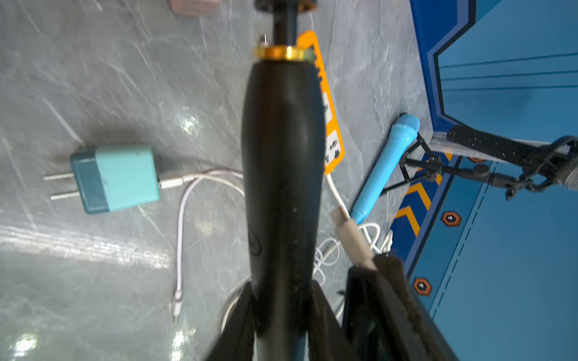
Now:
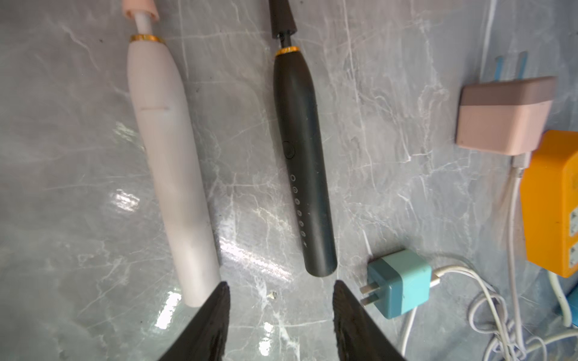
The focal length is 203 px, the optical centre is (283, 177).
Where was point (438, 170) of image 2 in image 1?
[160, 40]
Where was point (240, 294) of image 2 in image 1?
out of view
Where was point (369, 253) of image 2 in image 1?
[75, 137]
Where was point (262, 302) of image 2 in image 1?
out of view
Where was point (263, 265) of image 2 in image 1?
out of view
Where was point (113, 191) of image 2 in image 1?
out of view
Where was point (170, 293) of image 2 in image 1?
out of view
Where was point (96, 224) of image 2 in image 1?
out of view
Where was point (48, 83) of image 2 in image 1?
out of view
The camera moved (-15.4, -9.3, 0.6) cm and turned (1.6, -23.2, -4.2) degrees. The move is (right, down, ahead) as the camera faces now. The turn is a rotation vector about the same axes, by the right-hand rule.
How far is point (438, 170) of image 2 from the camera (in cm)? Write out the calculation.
Match in image 1: (160, 40)
Lens distortion: small, but non-square pixels can throw off triangulation
Estimated depth ≈ 17.7 cm
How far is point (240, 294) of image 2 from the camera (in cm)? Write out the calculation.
Match in image 1: out of view, so can't triangulate
Estimated depth ≈ 15.8 cm
